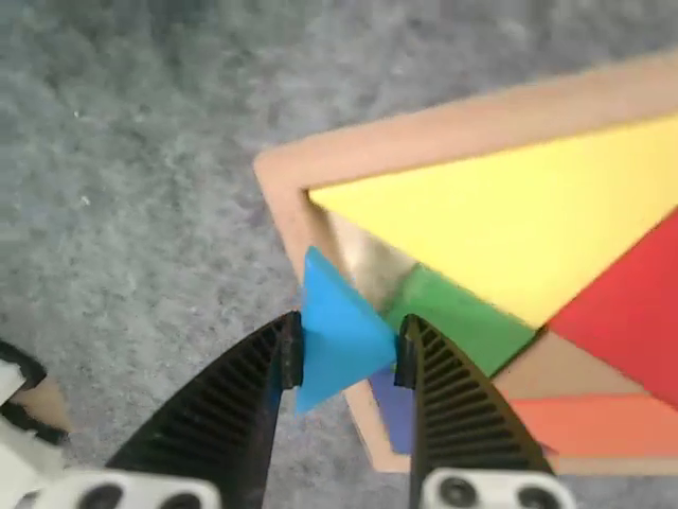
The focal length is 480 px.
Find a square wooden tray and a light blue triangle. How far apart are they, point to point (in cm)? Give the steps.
Square wooden tray: at (319, 159), depth ≈ 11.9 cm
Light blue triangle: at (341, 341), depth ≈ 12.8 cm
Difference in the image plane ≈ 4.7 cm
Depth difference = 12.8 - 11.9 = 0.9 cm
Distance = √(difference in the image plane² + depth difference²) = √(4.7² + 0.9²) = 4.8 cm
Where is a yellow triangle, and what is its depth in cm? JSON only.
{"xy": [509, 223], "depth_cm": 11.6}
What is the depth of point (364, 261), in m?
0.137
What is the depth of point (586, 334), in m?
0.127
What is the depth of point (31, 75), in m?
0.132
